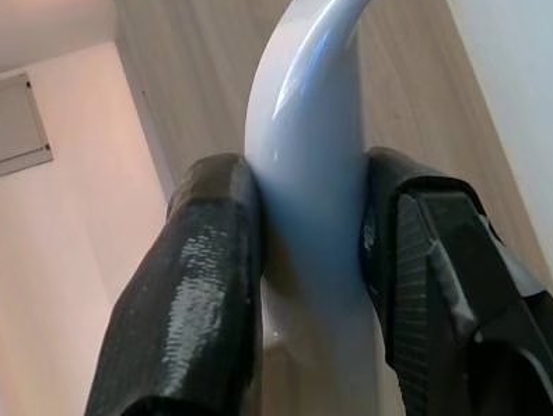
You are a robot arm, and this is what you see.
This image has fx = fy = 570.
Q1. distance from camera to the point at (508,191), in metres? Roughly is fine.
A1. Approx. 0.86 metres

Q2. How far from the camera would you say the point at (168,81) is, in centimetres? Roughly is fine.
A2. Approx. 85 centimetres

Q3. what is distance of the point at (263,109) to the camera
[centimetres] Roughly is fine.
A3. Approx. 9 centimetres

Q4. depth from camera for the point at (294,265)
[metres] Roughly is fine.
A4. Approx. 0.09 metres

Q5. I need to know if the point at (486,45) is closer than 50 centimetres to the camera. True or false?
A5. False

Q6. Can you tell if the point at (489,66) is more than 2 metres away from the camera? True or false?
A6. False

